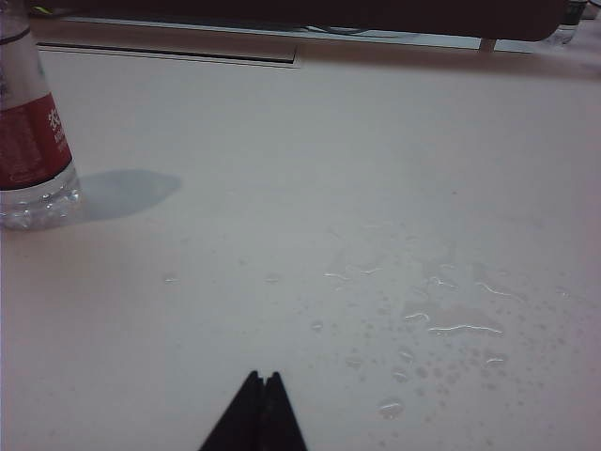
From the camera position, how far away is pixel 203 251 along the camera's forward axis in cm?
29.7

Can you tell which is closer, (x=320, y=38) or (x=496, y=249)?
(x=496, y=249)

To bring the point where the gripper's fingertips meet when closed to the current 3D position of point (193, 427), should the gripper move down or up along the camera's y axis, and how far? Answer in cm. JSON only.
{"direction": "down", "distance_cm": 5.8}

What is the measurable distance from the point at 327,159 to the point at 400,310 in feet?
0.61

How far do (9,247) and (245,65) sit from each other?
0.40m

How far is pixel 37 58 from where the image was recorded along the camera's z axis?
26.4 centimetres

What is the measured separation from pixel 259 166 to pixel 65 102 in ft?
0.81

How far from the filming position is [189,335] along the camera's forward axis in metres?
0.24

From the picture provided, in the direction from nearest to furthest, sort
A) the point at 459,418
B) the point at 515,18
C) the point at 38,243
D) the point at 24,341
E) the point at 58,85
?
the point at 459,418 < the point at 24,341 < the point at 38,243 < the point at 58,85 < the point at 515,18

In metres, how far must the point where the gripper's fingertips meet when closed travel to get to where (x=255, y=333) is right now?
0.15

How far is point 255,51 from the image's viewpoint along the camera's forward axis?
0.64 m

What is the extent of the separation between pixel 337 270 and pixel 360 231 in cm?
4.7

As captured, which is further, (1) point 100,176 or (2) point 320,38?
(2) point 320,38

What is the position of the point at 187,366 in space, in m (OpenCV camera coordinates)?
(-0.063, 0.075, 0.227)

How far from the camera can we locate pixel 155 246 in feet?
0.98

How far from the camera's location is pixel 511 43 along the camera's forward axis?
2.422 feet

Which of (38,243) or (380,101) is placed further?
(380,101)

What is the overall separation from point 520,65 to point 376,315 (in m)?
0.57

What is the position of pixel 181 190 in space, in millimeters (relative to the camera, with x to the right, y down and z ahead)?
(-103, -28, 353)

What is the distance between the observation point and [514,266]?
302 millimetres

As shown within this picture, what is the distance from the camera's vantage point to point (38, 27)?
67.6 cm

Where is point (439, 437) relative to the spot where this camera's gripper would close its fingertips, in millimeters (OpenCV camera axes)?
(73, 65, 110)

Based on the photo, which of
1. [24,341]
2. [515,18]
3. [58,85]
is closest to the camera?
[24,341]

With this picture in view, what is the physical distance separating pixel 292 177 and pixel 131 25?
0.52 meters

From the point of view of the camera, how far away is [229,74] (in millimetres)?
561

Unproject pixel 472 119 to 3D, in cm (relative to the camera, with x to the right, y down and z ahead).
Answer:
(19.2, -12.0, 49.2)

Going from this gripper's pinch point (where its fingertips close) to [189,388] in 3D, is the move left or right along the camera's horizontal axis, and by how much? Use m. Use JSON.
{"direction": "left", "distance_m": 0.050}
